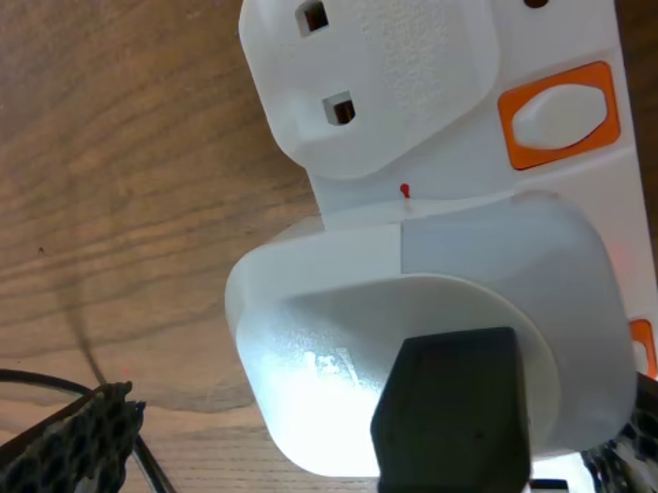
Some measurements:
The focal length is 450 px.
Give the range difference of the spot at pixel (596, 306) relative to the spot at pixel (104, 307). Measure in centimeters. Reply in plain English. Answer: -11.3cm, approximately.
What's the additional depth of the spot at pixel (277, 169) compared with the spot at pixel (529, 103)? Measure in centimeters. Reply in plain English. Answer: Around 5.0cm deeper.
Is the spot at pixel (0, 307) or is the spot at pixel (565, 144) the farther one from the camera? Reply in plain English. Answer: Looks like the spot at pixel (0, 307).
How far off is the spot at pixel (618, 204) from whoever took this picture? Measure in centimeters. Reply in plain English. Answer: Depth: 8.6cm.
